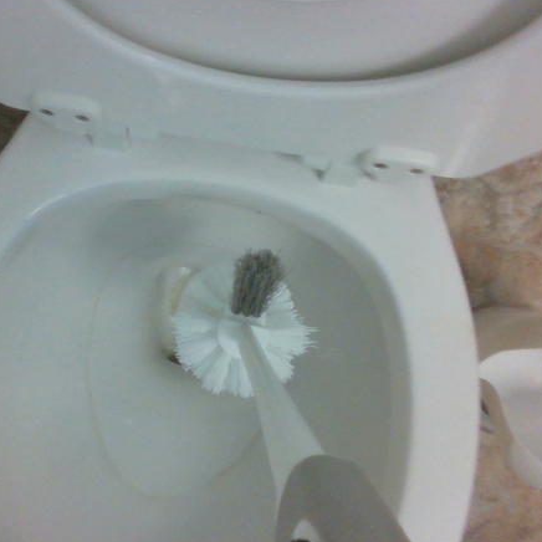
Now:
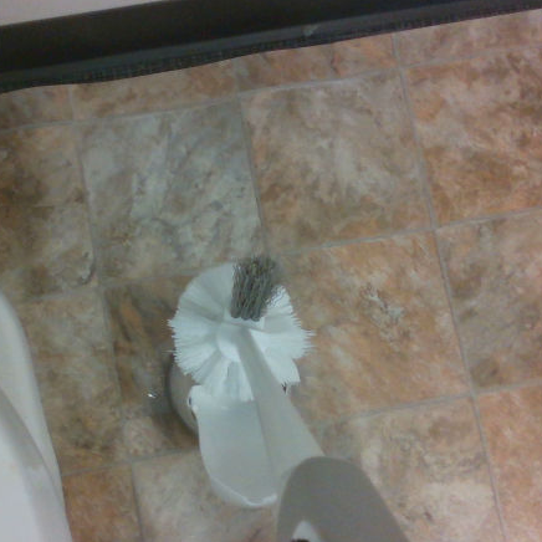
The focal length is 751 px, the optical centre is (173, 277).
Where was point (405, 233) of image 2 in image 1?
out of view
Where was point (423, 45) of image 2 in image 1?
out of view
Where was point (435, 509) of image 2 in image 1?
out of view
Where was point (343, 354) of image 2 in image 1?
out of view
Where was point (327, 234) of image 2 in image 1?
out of view
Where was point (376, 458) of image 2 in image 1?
out of view
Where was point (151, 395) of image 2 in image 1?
hidden
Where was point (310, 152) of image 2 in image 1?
out of view
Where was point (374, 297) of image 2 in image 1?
out of view
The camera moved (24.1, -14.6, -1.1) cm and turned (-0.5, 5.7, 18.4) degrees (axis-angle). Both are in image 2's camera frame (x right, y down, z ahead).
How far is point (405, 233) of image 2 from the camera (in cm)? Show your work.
Match in image 1: out of view, so can't triangulate
Depth ≈ 91.0 cm
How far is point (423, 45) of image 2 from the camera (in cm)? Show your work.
Match in image 1: out of view, so can't triangulate
Depth ≈ 95.9 cm
